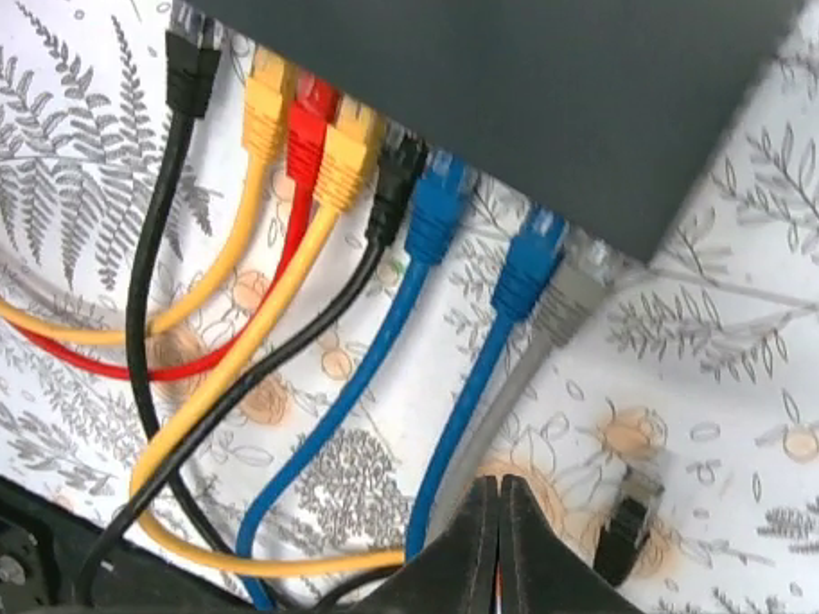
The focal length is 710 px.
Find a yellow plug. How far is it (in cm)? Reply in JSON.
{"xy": [352, 144], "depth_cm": 18.8}
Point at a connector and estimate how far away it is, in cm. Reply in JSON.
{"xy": [440, 198], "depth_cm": 18.3}
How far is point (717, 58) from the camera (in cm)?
13.9
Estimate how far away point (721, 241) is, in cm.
17.8
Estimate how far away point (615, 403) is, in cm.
20.8
